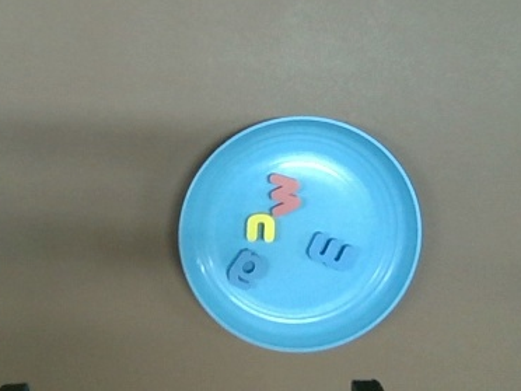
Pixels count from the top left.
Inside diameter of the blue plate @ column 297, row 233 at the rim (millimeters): 187 mm
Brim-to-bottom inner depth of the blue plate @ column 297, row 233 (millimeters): 18 mm
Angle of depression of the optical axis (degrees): 80°
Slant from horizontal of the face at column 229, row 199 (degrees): 10°
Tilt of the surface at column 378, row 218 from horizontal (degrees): 13°
